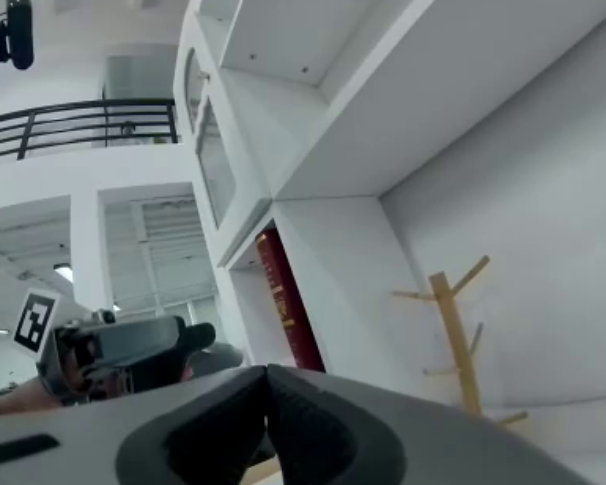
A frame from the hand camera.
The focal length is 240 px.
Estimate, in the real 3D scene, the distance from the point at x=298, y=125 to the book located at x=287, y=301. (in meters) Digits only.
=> 0.308
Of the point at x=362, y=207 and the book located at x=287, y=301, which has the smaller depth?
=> book located at x=287, y=301
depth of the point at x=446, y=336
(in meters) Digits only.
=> 0.375
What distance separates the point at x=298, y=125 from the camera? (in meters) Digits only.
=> 0.410
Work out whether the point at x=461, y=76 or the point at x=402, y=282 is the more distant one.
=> point at x=402, y=282
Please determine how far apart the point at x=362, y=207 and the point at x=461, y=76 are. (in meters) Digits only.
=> 0.242
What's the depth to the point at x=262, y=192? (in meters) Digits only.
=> 0.306
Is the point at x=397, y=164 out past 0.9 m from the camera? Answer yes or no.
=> no
